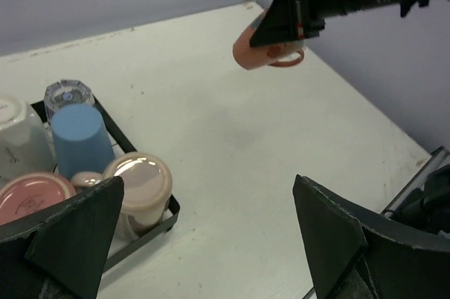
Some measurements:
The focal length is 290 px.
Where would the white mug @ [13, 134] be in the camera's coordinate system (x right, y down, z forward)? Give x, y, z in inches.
(-10.3, -0.6, 14.2)

